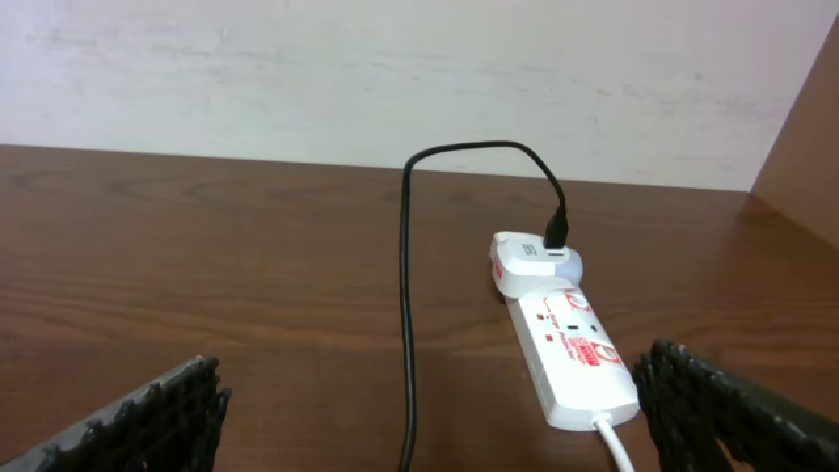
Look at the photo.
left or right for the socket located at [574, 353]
From what I can see, right.

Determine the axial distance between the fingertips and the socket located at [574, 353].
The socket located at [574, 353]: 6.5 in.

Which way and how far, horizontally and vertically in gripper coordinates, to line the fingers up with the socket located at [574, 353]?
The gripper should go 4.4 in to the right and 5.1 in down.

